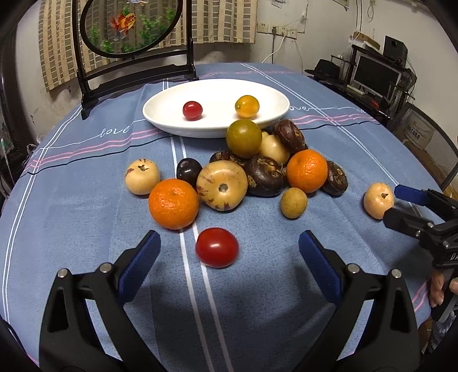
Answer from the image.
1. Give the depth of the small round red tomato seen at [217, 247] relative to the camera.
11.7 cm
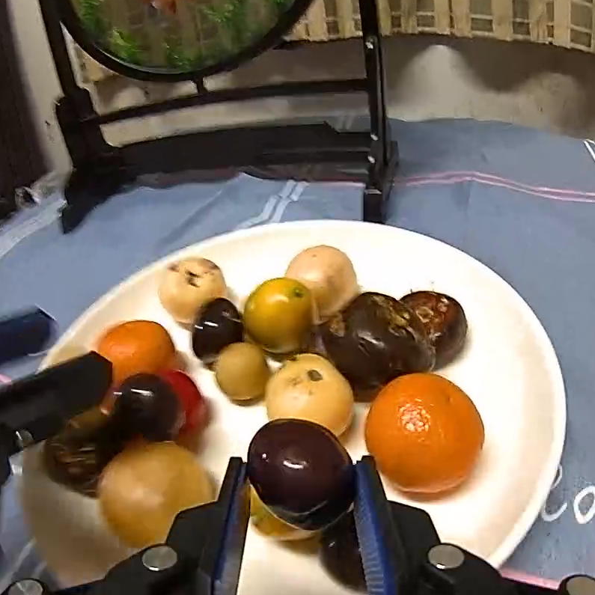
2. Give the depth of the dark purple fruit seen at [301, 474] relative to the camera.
11.0 cm
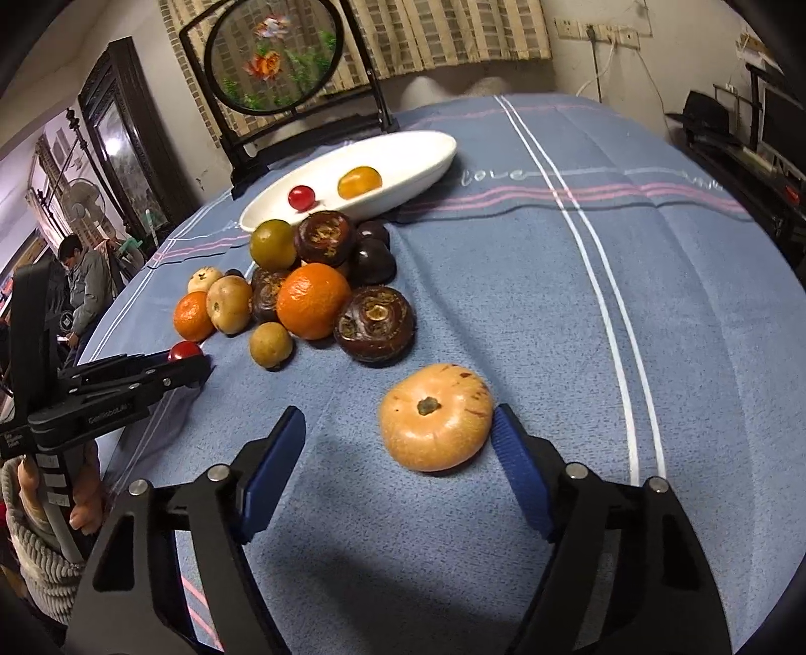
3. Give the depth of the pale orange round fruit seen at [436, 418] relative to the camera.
10.4 cm
